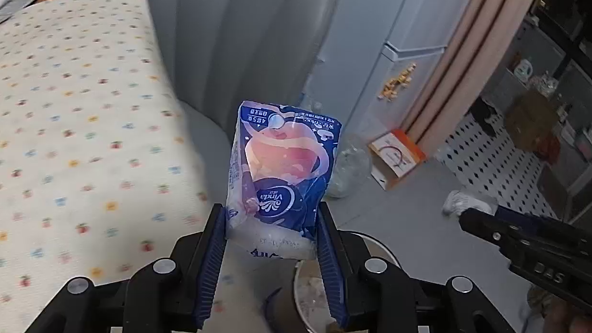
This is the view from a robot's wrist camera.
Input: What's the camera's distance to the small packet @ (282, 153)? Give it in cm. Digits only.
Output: 12.8
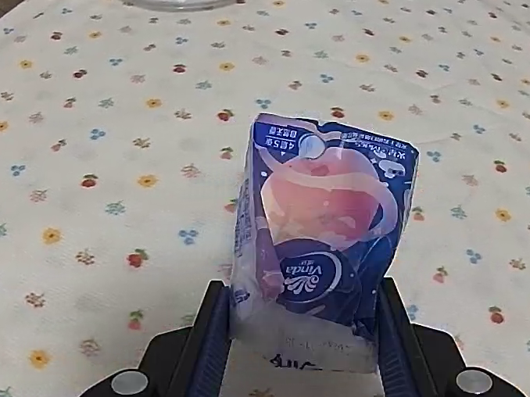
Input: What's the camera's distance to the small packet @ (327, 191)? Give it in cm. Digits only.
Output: 12.9
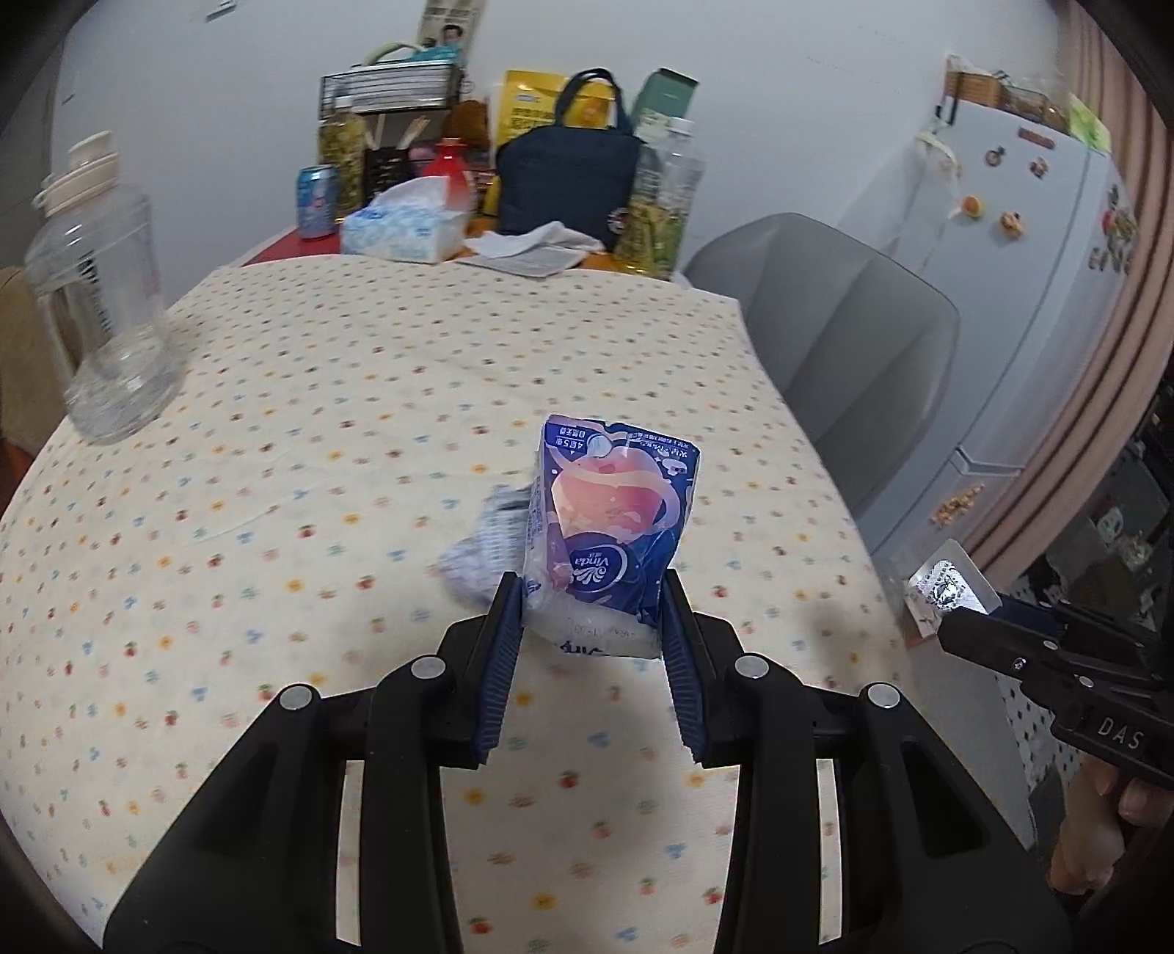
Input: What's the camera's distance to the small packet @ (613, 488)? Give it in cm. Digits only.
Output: 12.9
